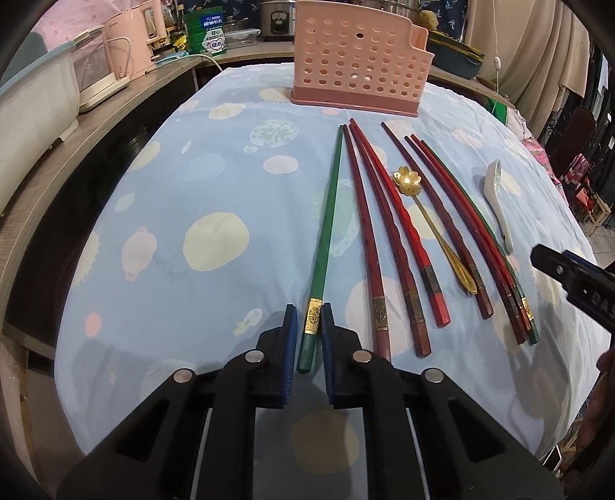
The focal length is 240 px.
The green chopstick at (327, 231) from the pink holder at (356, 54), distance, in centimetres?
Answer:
22.9 cm.
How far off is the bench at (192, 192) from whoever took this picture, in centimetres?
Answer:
17.2 cm.
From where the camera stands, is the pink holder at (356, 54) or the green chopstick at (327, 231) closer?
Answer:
The green chopstick.
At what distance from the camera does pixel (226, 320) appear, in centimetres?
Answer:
12.0 cm.
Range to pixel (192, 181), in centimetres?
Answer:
18.0 cm.
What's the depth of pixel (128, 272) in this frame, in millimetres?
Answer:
131 mm.
